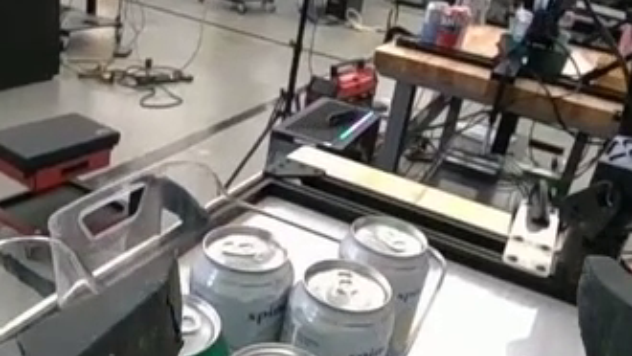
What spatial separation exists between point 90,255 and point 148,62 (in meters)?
3.764

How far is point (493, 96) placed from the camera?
160.0 cm

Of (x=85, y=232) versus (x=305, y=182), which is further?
(x=305, y=182)

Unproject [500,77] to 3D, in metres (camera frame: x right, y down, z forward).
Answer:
(0.472, -0.256, 1.578)

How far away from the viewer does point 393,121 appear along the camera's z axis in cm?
176.7

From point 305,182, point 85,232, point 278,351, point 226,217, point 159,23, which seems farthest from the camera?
point 159,23

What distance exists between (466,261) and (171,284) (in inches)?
23.81

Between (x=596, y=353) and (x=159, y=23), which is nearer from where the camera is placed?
(x=596, y=353)

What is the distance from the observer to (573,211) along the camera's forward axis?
2.065 feet

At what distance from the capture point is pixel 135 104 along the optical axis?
11.295 feet

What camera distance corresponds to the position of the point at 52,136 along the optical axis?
2069 mm

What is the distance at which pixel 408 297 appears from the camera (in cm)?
41.7

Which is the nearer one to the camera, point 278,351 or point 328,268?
point 278,351

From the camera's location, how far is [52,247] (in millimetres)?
408

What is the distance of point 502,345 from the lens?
21.62 inches

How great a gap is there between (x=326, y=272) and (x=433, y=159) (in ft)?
7.538

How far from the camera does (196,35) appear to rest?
4891 millimetres

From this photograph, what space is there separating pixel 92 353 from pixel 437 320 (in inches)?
20.78

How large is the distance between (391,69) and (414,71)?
2.71 inches

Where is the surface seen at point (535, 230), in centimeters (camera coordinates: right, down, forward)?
(25.8, 6.2, 72.3)

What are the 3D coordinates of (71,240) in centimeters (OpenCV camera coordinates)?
(-17.0, 4.3, 43.3)

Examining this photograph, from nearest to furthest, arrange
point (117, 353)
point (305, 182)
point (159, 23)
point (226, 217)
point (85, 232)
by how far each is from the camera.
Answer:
1. point (117, 353)
2. point (85, 232)
3. point (226, 217)
4. point (305, 182)
5. point (159, 23)

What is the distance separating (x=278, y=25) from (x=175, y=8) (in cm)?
86.6
